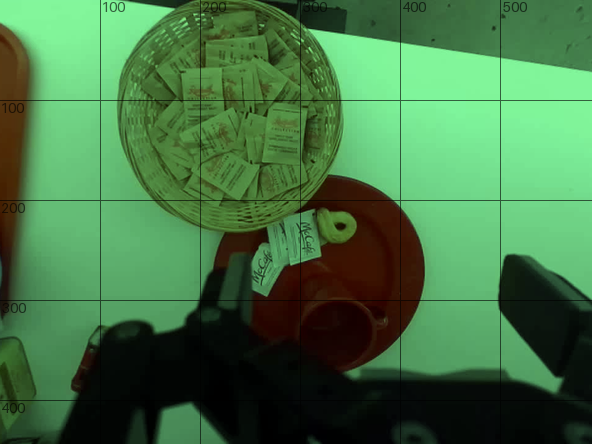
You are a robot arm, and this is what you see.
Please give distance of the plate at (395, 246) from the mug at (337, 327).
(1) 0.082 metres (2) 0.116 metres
(2) 0.116 metres
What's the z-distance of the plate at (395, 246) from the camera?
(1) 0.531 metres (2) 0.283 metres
(1) 0.531 metres
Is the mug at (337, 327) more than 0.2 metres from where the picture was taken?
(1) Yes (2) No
(1) Yes
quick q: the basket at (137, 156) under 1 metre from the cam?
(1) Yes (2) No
(1) Yes
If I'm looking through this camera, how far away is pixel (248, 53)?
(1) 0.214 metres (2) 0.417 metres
(2) 0.417 metres
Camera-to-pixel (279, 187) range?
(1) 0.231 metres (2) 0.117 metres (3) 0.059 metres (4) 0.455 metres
(4) 0.455 metres
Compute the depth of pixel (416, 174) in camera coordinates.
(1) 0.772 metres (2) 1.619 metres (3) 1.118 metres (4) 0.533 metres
(4) 0.533 metres
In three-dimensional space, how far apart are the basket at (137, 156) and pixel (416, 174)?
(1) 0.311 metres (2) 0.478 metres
(1) 0.311 metres
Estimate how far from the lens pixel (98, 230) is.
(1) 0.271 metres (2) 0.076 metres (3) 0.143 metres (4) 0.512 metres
(4) 0.512 metres
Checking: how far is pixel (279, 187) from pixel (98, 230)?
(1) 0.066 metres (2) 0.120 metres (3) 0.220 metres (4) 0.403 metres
(3) 0.220 metres
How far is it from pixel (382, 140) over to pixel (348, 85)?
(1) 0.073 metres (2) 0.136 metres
(1) 0.073 metres
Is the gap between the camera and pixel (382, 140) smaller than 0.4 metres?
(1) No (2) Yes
(1) No
